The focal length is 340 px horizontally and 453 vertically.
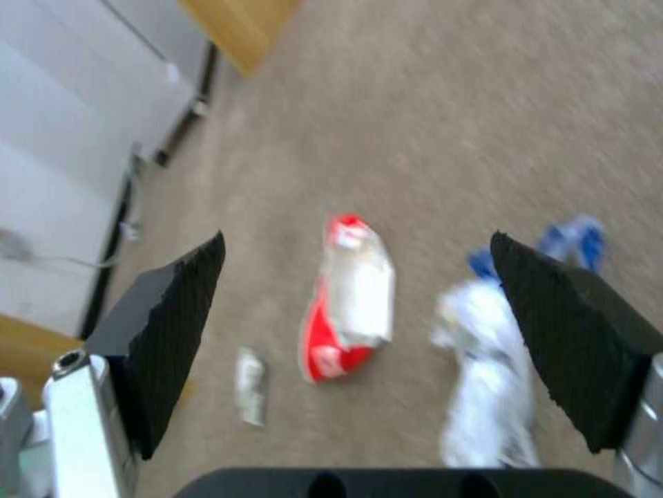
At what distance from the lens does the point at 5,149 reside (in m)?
1.142

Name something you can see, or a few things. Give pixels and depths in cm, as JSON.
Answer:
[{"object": "small paper scrap", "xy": [252, 384], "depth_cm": 45.9}, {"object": "red-white wrapper", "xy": [349, 304], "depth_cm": 36.5}]

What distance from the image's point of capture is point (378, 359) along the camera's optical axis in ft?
1.153

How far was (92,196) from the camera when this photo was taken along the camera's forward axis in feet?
4.350

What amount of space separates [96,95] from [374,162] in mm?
1022

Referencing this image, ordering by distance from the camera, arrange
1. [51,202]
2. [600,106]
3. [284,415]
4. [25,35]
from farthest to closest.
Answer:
[51,202], [25,35], [284,415], [600,106]

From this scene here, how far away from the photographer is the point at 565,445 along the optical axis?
0.231 m

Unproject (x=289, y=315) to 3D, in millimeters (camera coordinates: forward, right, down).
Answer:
(469, -62, 73)

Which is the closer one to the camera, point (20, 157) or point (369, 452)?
point (369, 452)

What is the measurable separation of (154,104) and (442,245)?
106.3 cm

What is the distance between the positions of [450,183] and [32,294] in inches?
50.87

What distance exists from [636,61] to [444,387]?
26.3 centimetres

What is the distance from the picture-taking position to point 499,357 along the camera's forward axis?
0.252m

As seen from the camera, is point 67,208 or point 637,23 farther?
point 67,208

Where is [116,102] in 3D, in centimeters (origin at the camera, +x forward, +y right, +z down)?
(105.8, -69.1, -34.1)

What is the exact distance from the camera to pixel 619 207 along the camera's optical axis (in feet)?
0.839

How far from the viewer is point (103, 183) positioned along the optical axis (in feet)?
4.542

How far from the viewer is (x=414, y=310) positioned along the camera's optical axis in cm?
34.3
